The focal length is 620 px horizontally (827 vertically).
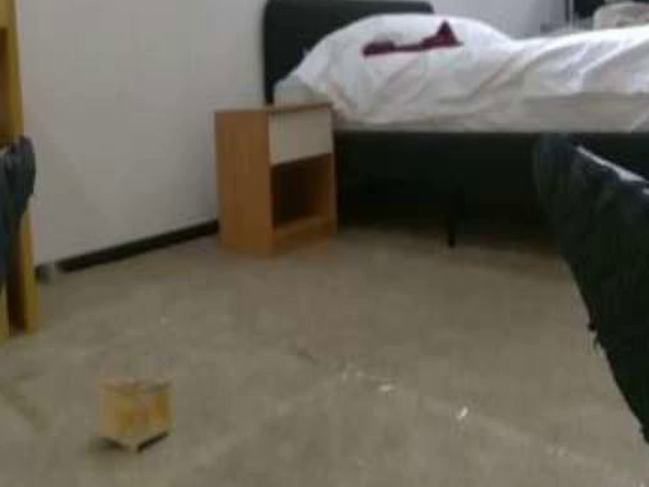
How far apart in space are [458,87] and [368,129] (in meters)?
0.417

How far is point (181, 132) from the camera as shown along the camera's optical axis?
258.6 centimetres

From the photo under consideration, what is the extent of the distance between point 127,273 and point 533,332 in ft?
4.590

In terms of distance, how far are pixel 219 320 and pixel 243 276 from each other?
40.8 cm

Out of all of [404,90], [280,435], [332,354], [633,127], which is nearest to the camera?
[280,435]

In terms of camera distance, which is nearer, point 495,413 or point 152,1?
point 495,413

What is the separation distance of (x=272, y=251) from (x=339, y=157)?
1.683ft

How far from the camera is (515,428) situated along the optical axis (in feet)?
3.957

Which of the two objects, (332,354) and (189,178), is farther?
(189,178)

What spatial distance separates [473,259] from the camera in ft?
7.159

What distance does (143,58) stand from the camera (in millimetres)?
2433

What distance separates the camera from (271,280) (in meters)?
2.075

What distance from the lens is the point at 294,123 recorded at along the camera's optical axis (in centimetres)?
240.9

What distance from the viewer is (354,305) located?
183.7cm

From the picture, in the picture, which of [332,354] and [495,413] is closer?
[495,413]

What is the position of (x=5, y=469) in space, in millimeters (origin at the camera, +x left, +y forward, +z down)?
(587, 1092, 315)

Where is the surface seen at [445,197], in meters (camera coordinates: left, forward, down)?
(-0.446, 2.405, -0.136)

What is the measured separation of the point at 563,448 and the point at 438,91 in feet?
4.528

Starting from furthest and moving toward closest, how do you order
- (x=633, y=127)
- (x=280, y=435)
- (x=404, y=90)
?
(x=404, y=90)
(x=633, y=127)
(x=280, y=435)

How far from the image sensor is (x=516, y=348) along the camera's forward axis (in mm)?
1513

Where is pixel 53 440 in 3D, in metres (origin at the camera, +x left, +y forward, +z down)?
(0.534, 1.179, 0.293)

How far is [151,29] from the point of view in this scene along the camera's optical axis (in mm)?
2449

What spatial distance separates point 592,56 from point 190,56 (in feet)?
5.057
